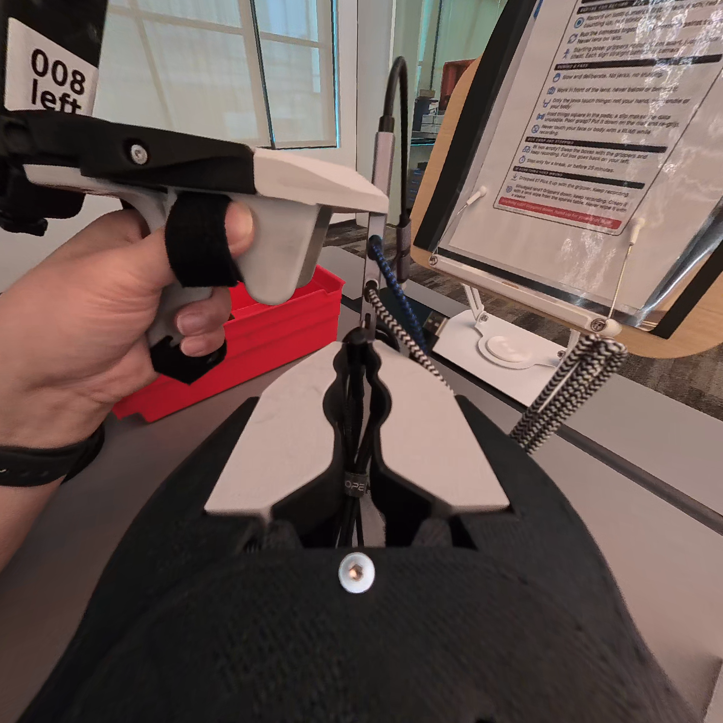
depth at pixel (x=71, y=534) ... 0.259 m
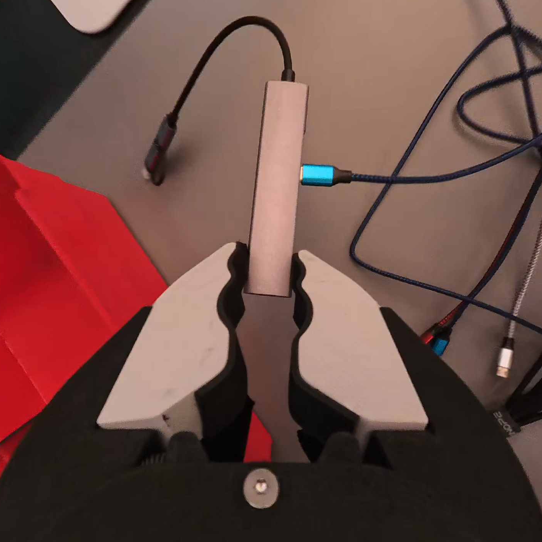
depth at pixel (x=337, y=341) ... 0.082 m
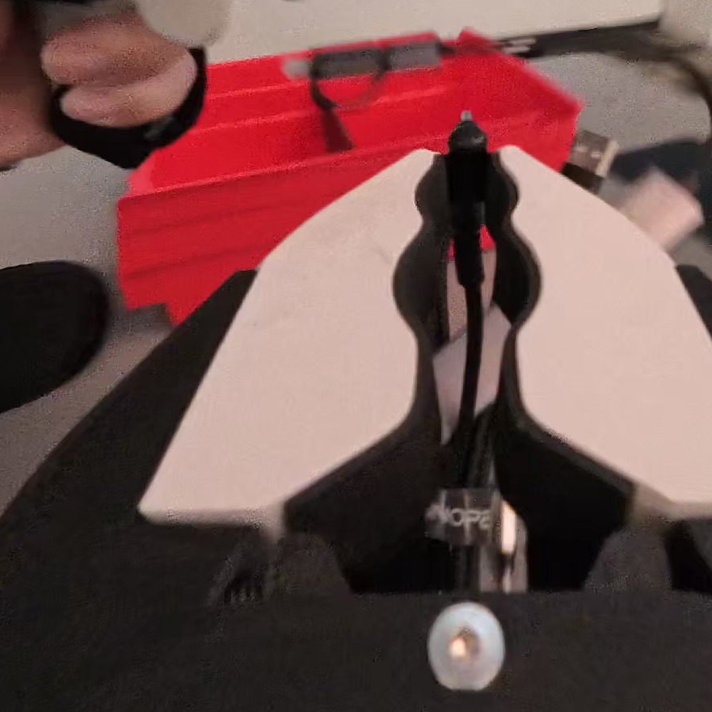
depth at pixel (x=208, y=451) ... 0.078 m
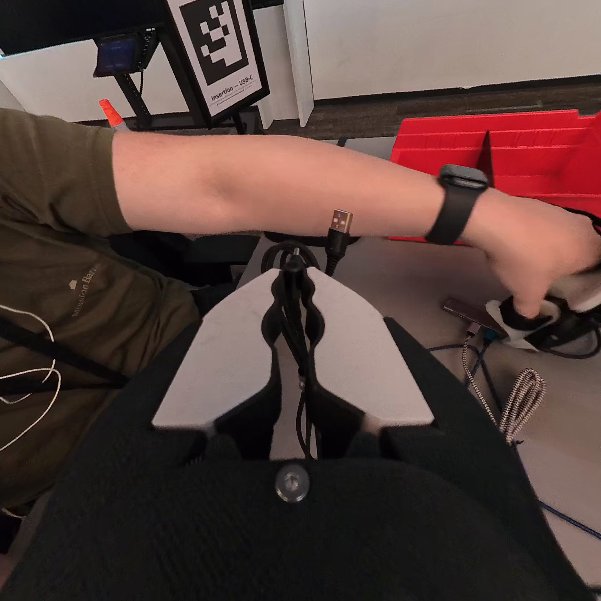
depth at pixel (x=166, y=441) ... 0.062 m
